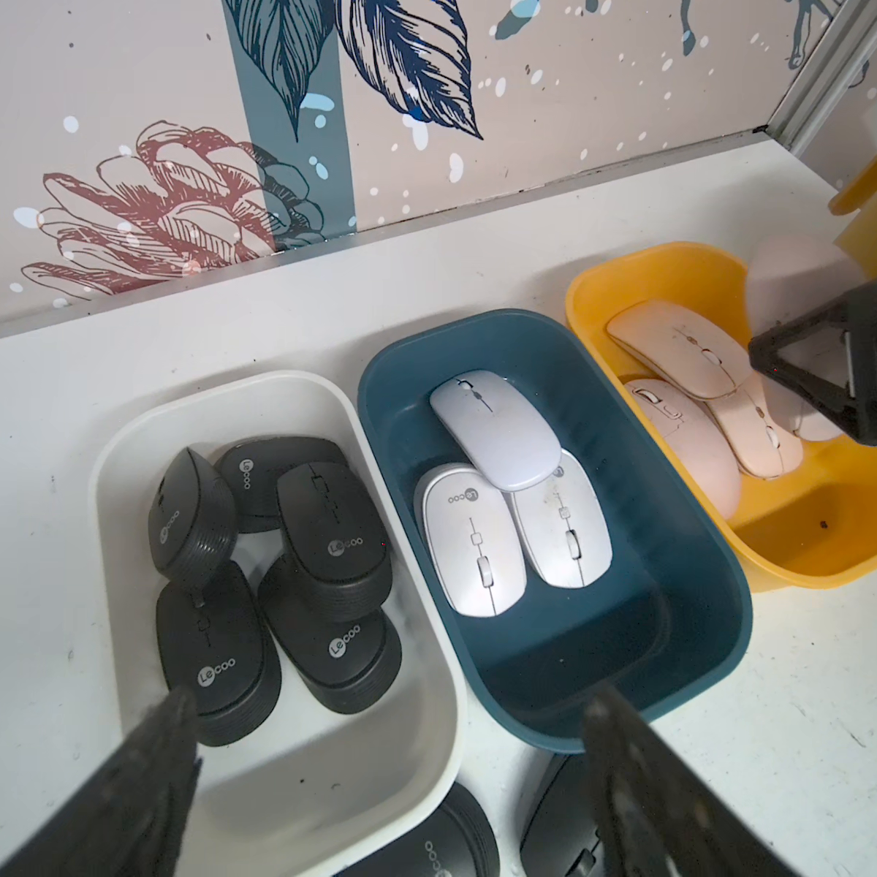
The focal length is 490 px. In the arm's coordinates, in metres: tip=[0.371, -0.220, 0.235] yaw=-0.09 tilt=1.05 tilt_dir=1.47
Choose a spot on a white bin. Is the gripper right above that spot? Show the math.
White bin: at (310, 793)
Spot straight below the gripper: (376, 749)
Offset right in the image ≈ -0.035 m
Offset up in the image ≈ -0.019 m
Image right, in the arm's axes = (cos(yaw), sin(yaw)) = (cos(-0.09), sin(-0.09)) = (0.996, -0.090)
Image up, in the arm's axes = (-sin(yaw), cos(yaw)) = (0.090, 0.996)
Move = offset right * image right + offset up * image up = -0.035 * (0.996, -0.090) + (-0.019) * (0.090, 0.996) = (-0.037, -0.016) m
Goal = tip + move = (0.371, -0.220) + (-0.037, -0.016) = (0.334, -0.236) m
Length of the move = sqrt((-0.037)^2 + (-0.016)^2) = 0.040 m
Lined up (within 0.02 m)? 0.040 >= 0.02, so no
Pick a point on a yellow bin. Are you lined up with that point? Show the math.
Yellow bin: at (826, 522)
Spot straight below the gripper: (376, 749)
Offset right in the image ≈ 0.322 m
Offset up in the image ≈ 0.130 m
Image right, in the arm's axes = (cos(yaw), sin(yaw)) = (cos(-0.09), sin(-0.09)) = (0.996, -0.090)
Image up, in the arm's axes = (-sin(yaw), cos(yaw)) = (0.090, 0.996)
Move = offset right * image right + offset up * image up = 0.322 * (0.996, -0.090) + 0.130 * (0.090, 0.996) = (0.332, 0.101) m
Goal = tip + move = (0.371, -0.220) + (0.332, 0.101) = (0.703, -0.119) m
Length of the move = sqrt(0.332^2 + 0.101^2) = 0.347 m
Lined up (within 0.02 m)? 0.347 >= 0.02, so no
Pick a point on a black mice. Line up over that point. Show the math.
Black mice: at (446, 848)
Spot straight below the gripper: (376, 749)
Offset right in the image ≈ 0.034 m
Offset up in the image ≈ -0.039 m
Image right, in the arm's axes = (cos(yaw), sin(yaw)) = (cos(-0.09), sin(-0.09)) = (0.996, -0.090)
Image up, in the arm's axes = (-sin(yaw), cos(yaw)) = (0.090, 0.996)
Move = offset right * image right + offset up * image up = 0.034 * (0.996, -0.090) + (-0.039) * (0.090, 0.996) = (0.030, -0.042) m
Goal = tip + move = (0.371, -0.220) + (0.030, -0.042) = (0.401, -0.262) m
Length of the move = sqrt(0.030^2 + (-0.042)^2) = 0.052 m
Lined up before the move (within 0.02 m)? 0.052 >= 0.02, so no
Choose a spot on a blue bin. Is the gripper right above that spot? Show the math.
Blue bin: at (651, 631)
Spot straight below the gripper: (376, 749)
Offset right in the image ≈ 0.173 m
Offset up in the image ≈ 0.060 m
Image right, in the arm's axes = (cos(yaw), sin(yaw)) = (cos(-0.09), sin(-0.09)) = (0.996, -0.090)
Image up, in the arm's axes = (-sin(yaw), cos(yaw)) = (0.090, 0.996)
Move = offset right * image right + offset up * image up = 0.173 * (0.996, -0.090) + 0.060 * (0.090, 0.996) = (0.178, 0.044) m
Goal = tip + move = (0.371, -0.220) + (0.178, 0.044) = (0.549, -0.176) m
Length of the move = sqrt(0.178^2 + 0.044^2) = 0.183 m
Lined up (within 0.02 m)? 0.183 >= 0.02, so no
